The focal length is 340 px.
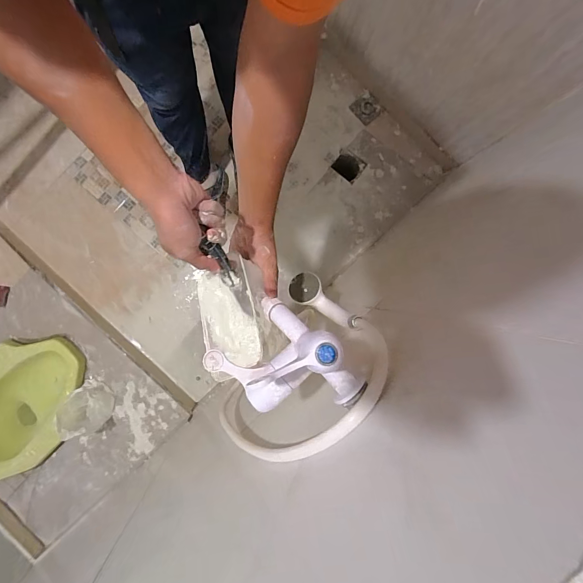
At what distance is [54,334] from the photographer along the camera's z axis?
1.066 meters

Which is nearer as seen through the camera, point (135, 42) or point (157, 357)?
point (135, 42)

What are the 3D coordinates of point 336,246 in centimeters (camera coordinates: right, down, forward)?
(15.7, -17.0, 123.7)

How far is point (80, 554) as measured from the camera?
3.281ft

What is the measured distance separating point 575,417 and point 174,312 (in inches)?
45.55

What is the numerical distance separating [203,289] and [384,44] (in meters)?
1.052

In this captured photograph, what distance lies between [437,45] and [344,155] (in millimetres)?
430

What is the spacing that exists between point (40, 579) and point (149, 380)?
61.1 cm

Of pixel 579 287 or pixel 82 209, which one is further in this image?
pixel 82 209

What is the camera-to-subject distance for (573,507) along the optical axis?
161 mm

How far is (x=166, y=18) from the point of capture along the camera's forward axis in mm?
556

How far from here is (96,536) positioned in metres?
1.008

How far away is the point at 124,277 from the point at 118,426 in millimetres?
496

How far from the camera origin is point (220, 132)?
1189 millimetres

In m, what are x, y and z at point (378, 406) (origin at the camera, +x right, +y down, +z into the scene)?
(0.077, 0.102, 0.327)

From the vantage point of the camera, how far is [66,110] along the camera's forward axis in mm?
302

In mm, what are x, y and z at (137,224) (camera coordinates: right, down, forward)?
(-566, -245, 1164)

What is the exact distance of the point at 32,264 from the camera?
42.43 inches

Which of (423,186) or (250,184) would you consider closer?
(250,184)

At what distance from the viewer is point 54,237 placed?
1138 mm

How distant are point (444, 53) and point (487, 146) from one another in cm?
30.0

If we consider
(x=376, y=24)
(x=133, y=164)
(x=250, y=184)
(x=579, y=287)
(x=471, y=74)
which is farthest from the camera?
(x=376, y=24)

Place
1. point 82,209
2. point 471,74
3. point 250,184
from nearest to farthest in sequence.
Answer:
point 250,184 → point 471,74 → point 82,209
